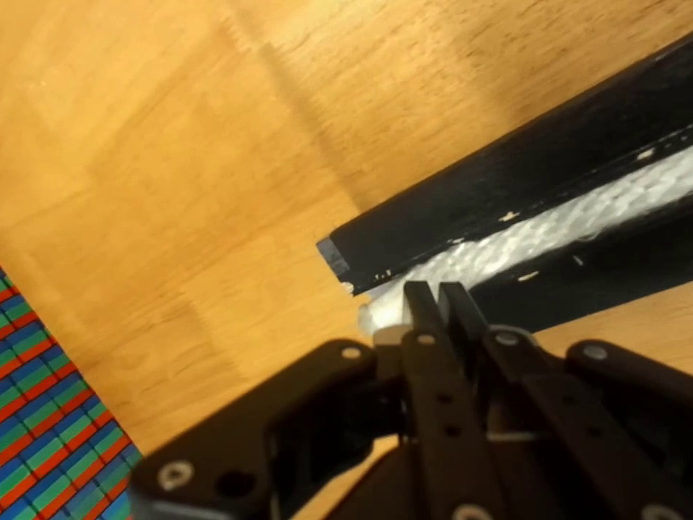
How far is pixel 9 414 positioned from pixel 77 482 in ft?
0.37

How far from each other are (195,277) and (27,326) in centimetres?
46.4

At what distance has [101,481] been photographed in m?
0.66

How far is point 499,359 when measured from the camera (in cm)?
12.1

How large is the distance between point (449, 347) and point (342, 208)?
0.497 feet

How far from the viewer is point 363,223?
202 millimetres

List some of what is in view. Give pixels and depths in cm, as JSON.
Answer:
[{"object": "groove", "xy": [572, 196], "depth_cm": 16.9}]

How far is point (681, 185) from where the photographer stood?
15.7 centimetres

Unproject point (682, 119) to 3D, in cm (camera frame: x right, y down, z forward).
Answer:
(9.5, -4.0, 15.1)

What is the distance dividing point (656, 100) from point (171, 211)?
0.25m

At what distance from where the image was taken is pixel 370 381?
0.393 feet

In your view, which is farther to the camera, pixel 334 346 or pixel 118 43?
pixel 118 43

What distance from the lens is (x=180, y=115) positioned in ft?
0.92

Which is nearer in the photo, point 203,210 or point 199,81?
point 199,81

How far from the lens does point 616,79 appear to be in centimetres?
15.7

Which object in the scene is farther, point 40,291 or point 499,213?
point 40,291

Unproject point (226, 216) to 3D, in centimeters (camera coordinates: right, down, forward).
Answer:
(-6.8, -2.4, 29.7)

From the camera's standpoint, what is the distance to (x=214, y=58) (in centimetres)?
26.0
